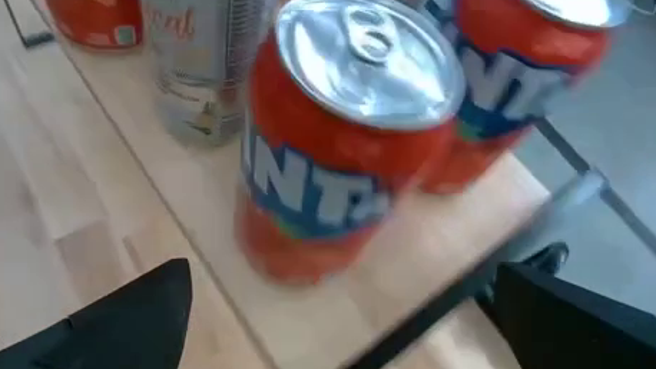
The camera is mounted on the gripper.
Of pixel (x=421, y=363) and pixel (x=241, y=206), the shallower in depth is pixel (x=241, y=206).
As far as I can tell, pixel (x=400, y=328) is 19.1 cm from the camera.
In camera coordinates, pixel (x=335, y=49) has a depth of 13.2 cm.
From the viewpoint of this photo, pixel (x=512, y=285) is 10.1 cm away.
Pixel (x=119, y=199) sits 37.6 cm from the camera.
The direct distance between pixel (x=119, y=199) and pixel (x=381, y=213) works out to 28.6 cm.
The actual distance between pixel (x=400, y=328) and pixel (x=335, y=49) is close to 11.7 cm.
